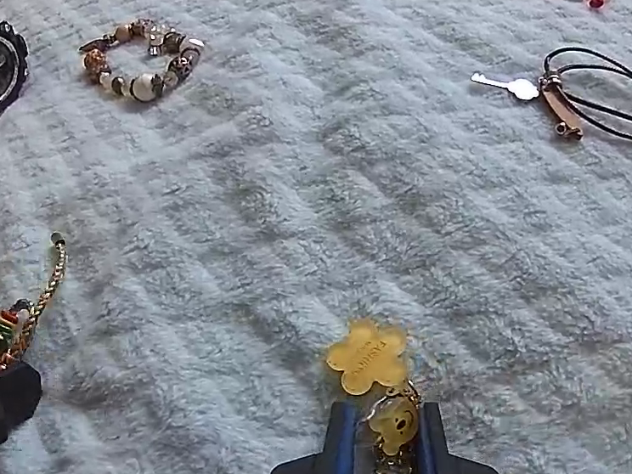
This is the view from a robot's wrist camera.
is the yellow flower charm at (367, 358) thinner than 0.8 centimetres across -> no
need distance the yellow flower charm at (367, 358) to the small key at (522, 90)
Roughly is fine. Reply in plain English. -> Straight line: 12 centimetres.
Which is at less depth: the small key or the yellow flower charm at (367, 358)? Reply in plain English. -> Closer: the yellow flower charm
